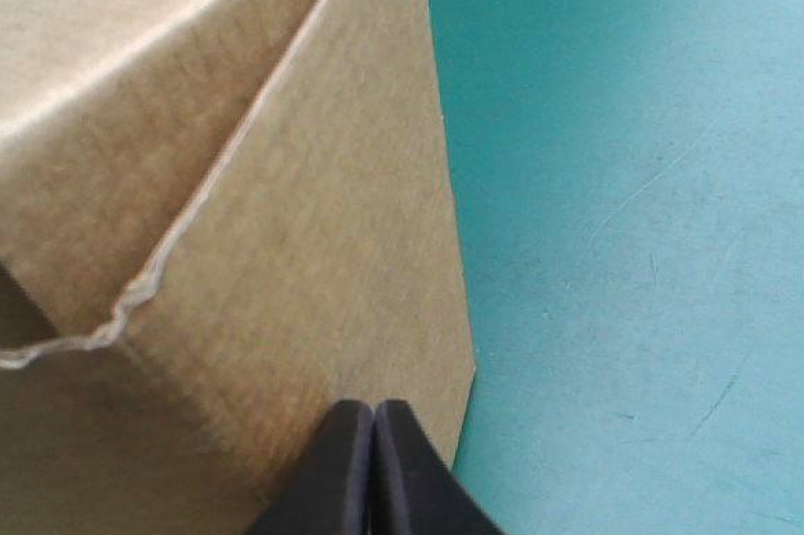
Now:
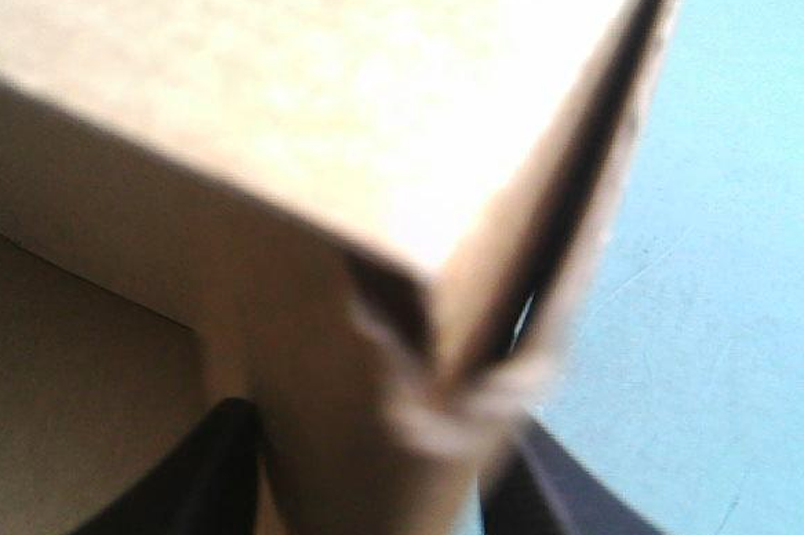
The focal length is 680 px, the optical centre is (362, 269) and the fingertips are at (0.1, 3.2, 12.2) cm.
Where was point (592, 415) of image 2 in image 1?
[594, 317]
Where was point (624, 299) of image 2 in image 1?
[633, 208]
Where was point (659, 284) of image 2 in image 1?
[671, 188]
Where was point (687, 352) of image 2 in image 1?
[695, 248]
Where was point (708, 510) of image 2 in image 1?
[705, 391]
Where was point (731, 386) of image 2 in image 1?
[738, 276]
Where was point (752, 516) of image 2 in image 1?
[750, 393]
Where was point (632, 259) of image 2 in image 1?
[644, 168]
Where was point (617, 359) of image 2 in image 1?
[622, 263]
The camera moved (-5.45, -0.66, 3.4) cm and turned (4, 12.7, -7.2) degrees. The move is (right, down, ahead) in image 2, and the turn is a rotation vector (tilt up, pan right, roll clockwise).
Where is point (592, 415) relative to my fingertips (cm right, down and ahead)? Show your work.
Match in image 1: (594, 317)
Lens distortion: small
With the camera's turn undone = (594, 317) rotated by (-4, -12.7, 7.2) degrees = (426, 380)
Parallax in x = 426 - 592 = -166 px
Pixels from centre = 426 - 362 = 64 px
Depth = (focal length · move right - pixels from centre · move ahead) / parallax = (680 · (-5.45) - 64 · 3.4) / (-166) = (-3706 - 217.6) / (-166) = -3923.6 / (-166) = 23.6 cm
Right of the camera = (x - centre x) · depth / focal length = (592 - 362) · 23.6 / 680 = 8.0 cm
Down from the camera = (y - centre y) · depth / focal length = (415 - 269) · 23.6 / 680 = 5.1 cm
From the fingertips = (right, down, depth) - fingertips = (8.0, 5.1, 23.6) - (0.1, 3.2, 12.2) = (7.9, 1.9, 11.4) cm
Would the fingertips close on that exact spot? no
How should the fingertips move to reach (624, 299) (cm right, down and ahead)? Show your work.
Match in image 1: (633, 208)
Lens distortion: small
With the camera's turn undone = (633, 208) rotated by (-4, -12.7, 7.2) degrees = (472, 281)
Parallax in x = 472 - 624 = -152 px
Pixels from centre = 472 - 362 = 110 px
Depth = (focal length · move right - pixels from centre · move ahead) / parallax = (680 · (-5.45) - 110 · 3.4) / (-152) = (-3706 - 374) / (-152) = -4080 / (-152) = 26.8 cm
Right of the camera = (x - centre x) · depth / focal length = (624 - 362) · 26.8 / 680 = 10.3 cm
Down from the camera = (y - centre y) · depth / focal length = (299 - 269) · 26.8 / 680 = 1.2 cm
From the fingertips = (right, down, depth) - fingertips = (10.3, 1.2, 26.8) - (0.1, 3.2, 12.2) = (10.2, -2.0, 14.6) cm
Would the fingertips close on that exact spot? no
